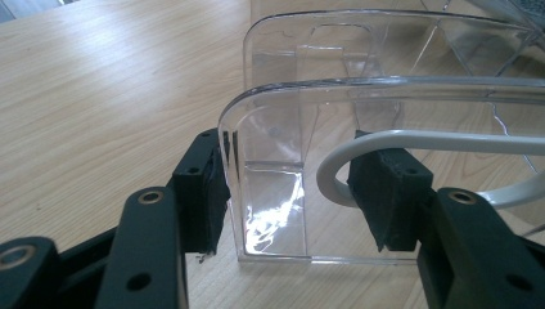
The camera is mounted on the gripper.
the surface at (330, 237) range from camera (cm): 20
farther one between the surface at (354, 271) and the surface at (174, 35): surface at (174, 35)
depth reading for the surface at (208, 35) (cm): 34
